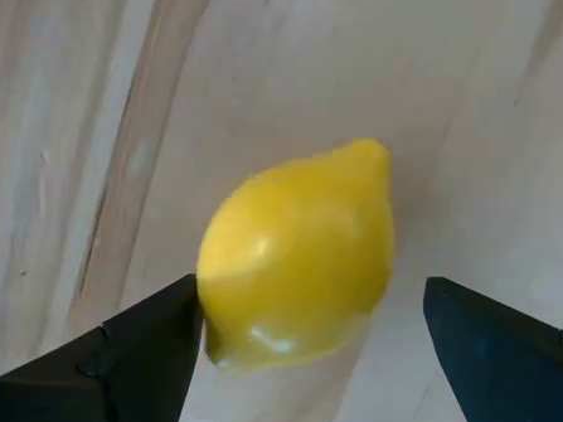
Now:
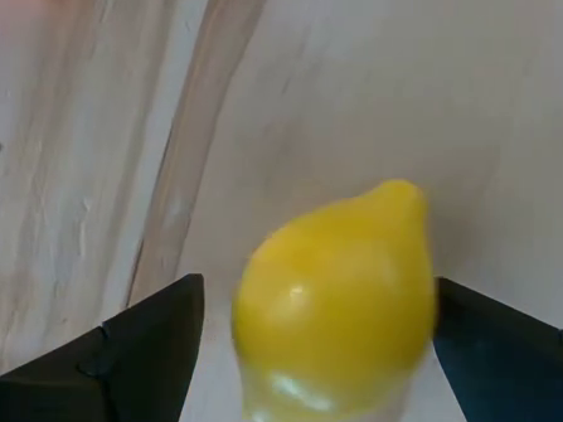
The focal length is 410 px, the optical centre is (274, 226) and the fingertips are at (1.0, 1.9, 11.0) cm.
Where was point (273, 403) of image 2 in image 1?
[238, 348]
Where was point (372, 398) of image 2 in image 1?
[332, 340]
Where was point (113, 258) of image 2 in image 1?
[74, 209]
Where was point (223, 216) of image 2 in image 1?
[187, 168]
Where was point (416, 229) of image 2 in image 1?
[380, 188]
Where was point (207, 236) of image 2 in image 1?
[171, 188]
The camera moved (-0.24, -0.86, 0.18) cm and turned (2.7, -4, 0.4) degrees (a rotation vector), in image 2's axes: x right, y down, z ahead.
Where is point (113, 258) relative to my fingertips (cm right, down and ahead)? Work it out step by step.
Same point in image 1: (74, 209)
Lens distortion: small
With the camera's turn undone = (74, 209) rotated by (-2.7, 4, -0.4) degrees = (108, 230)
Shift in y = 230 - 258 = -28 px
Pixels from centre = 230 - 226 = 4 px
Depth = (focal length * move down - pixels from centre * move ahead) / shift = (410 * (-0.86) - 4 * 0.18) / (-28) = (-352.6 - 0.72) / (-28) = -353.32 / (-28) = 12.6 cm
Right of the camera = (x - centre x) * depth / focal length = (113 - 274) * 12.6 / 410 = -4.9 cm
Down from the camera = (y - centre y) * depth / focal length = (258 - 226) * 12.6 / 410 = 1.0 cm
From the fingertips = (right, down, depth) - fingertips = (-4.9, 1.0, 12.6) - (1.0, 1.9, 11.0) = (-5.9, -0.9, 1.6) cm
Is that point where the fingertips would close? no
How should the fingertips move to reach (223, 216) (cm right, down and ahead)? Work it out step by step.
Same point in image 1: (187, 168)
Lens distortion: small
With the camera's turn undone = (187, 168) rotated by (-2.7, 4, -0.4) degrees = (217, 189)
Shift in y = 189 - 216 = -27 px
Pixels from centre = 189 - 226 = -37 px
Depth = (focal length * move down - pixels from centre * move ahead) / shift = (410 * (-0.86) - (-37) * 0.18) / (-27) = (-352.6 - (-6.66)) / (-27) = -345.94 / (-27) = 12.8 cm
Right of the camera = (x - centre x) * depth / focal length = (223 - 274) * 12.8 / 410 = -1.6 cm
Down from the camera = (y - centre y) * depth / focal length = (216 - 226) * 12.8 / 410 = -0.3 cm
From the fingertips = (right, down, depth) - fingertips = (-1.6, -0.3, 12.8) - (1.0, 1.9, 11.0) = (-2.6, -2.2, 1.8) cm
Is that point where the fingertips would close? no
